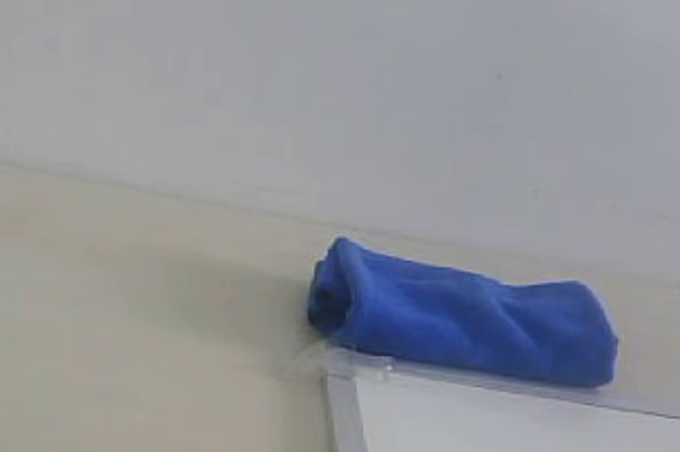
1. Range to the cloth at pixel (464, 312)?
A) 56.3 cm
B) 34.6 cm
A
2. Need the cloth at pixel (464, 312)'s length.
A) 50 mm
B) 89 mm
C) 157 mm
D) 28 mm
C
